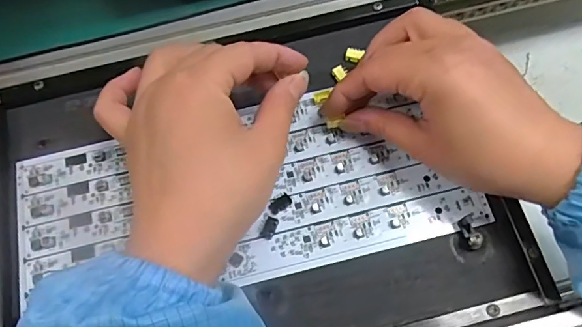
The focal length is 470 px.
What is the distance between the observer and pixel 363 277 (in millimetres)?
287

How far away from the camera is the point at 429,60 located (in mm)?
254

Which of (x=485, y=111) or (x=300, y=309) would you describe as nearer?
(x=485, y=111)

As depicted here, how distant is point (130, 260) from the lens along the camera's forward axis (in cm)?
21.1

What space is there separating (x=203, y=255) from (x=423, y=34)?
7.23 inches

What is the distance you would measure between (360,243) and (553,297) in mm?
115

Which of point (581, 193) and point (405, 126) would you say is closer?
point (581, 193)

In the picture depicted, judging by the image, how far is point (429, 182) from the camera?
0.306 metres

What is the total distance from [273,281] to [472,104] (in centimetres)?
15.4

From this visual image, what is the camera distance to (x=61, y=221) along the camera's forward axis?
311 mm

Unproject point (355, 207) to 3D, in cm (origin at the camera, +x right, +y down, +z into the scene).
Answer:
(4.2, 2.8, 30.2)

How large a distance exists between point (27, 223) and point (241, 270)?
146mm

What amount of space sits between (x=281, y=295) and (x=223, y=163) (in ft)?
0.339

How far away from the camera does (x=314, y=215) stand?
302mm

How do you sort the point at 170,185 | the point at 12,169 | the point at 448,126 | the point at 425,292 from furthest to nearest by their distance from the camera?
the point at 12,169 → the point at 425,292 → the point at 448,126 → the point at 170,185

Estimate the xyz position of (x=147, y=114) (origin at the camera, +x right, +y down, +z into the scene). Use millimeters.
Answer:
(-74, -25, 241)

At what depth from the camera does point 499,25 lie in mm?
498

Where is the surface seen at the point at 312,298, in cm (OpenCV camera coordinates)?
(1.3, 8.2, 28.5)

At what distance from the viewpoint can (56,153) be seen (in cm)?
32.8

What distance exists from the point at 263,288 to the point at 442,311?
0.351ft

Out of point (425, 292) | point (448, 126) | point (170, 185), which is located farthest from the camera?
point (425, 292)

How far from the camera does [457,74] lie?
24.6 centimetres
